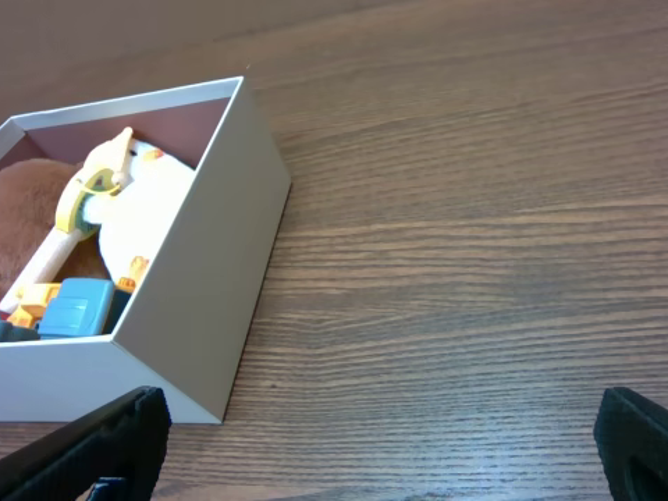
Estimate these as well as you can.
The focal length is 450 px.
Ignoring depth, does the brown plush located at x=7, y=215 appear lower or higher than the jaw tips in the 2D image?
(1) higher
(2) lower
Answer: (1)
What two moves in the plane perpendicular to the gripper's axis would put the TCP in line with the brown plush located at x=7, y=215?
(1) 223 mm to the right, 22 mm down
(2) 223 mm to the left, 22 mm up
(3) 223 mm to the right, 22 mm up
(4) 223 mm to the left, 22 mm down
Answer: (4)
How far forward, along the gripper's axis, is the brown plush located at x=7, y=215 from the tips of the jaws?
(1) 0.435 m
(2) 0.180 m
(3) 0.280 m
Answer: (2)
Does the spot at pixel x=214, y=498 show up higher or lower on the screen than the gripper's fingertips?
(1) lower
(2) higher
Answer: (1)
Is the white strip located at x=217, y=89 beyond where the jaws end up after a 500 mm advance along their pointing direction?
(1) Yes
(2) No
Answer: (2)
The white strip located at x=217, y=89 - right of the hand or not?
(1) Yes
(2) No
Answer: (2)
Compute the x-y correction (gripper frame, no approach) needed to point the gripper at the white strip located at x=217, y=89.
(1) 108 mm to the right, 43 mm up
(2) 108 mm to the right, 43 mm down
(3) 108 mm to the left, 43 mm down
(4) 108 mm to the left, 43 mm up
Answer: (4)
